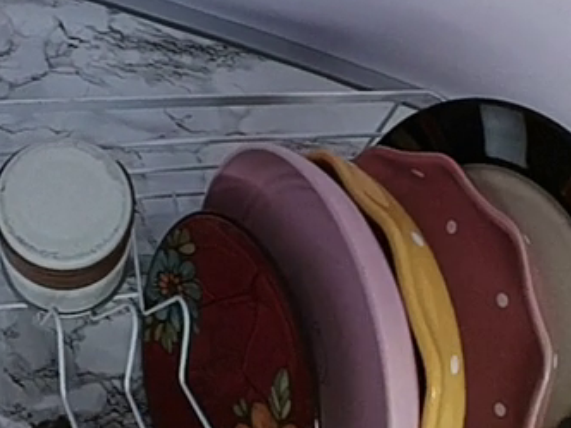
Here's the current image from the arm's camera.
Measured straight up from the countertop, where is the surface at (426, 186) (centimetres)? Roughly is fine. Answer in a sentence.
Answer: It's 16 centimetres up.
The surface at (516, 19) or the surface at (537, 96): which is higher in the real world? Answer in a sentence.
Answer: It's the surface at (516, 19).
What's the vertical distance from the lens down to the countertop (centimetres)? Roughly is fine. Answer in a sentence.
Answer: The camera is at 37 centimetres.
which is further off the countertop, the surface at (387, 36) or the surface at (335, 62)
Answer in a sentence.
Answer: The surface at (387, 36) is higher.
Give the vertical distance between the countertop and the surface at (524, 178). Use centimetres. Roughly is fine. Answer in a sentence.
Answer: It's 18 centimetres up.
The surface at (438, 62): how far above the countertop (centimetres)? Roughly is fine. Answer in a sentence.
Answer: Its height is 3 centimetres.
